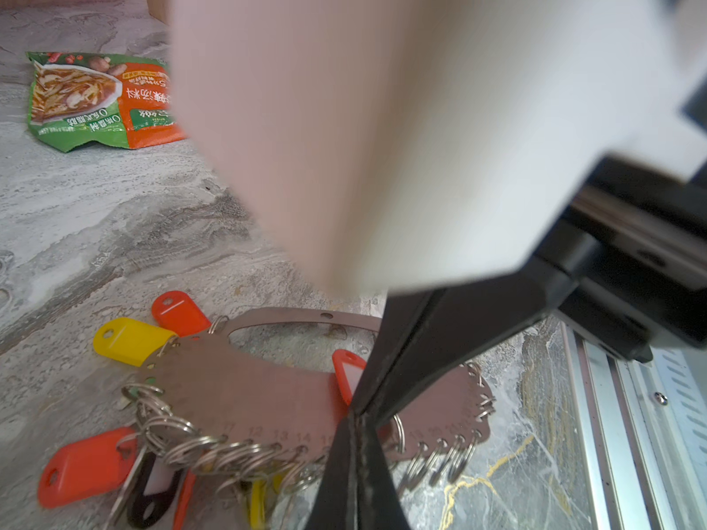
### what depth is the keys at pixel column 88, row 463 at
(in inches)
5.0

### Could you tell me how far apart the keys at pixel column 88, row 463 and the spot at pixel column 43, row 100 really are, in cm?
29.9

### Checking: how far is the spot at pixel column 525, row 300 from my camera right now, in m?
0.070

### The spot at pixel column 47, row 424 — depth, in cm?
14.7

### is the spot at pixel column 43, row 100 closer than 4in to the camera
No

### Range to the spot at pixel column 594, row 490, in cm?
19.5

